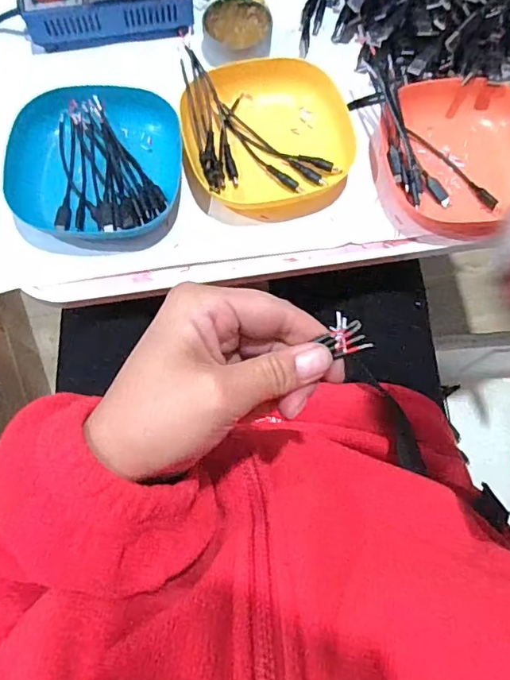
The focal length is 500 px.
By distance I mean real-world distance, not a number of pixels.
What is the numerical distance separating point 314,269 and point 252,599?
0.876ft

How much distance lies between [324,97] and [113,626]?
1.397 feet

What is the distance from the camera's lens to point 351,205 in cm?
43.4

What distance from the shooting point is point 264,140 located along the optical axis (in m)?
0.440

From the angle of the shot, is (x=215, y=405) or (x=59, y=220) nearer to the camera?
(x=215, y=405)

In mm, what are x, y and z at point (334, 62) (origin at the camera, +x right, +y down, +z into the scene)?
(76, -264, 481)

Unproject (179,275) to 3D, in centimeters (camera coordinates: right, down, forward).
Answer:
(-6.0, -5.2, 40.0)

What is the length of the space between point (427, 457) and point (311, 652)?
9.56 inches

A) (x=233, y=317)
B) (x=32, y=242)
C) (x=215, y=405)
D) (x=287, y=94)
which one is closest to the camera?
(x=215, y=405)

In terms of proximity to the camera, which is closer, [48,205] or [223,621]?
[223,621]

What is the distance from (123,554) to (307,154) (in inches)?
13.83

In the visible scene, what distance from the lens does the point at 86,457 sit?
204mm

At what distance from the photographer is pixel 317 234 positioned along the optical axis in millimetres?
422

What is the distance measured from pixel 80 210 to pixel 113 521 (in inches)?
11.23

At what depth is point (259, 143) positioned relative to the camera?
43.7 cm

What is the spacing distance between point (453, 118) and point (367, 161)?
0.292 feet

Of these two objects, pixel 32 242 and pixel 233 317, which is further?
pixel 32 242

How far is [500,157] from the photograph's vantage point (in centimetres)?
43.8

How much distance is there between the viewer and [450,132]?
453 mm

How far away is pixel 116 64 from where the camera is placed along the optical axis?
532 mm

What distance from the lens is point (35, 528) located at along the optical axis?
0.201 meters

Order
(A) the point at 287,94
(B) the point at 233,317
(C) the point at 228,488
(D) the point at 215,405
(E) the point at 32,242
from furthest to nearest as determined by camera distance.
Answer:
(A) the point at 287,94, (E) the point at 32,242, (C) the point at 228,488, (B) the point at 233,317, (D) the point at 215,405

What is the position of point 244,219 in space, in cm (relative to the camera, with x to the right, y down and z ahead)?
(-0.9, -10.1, 42.4)
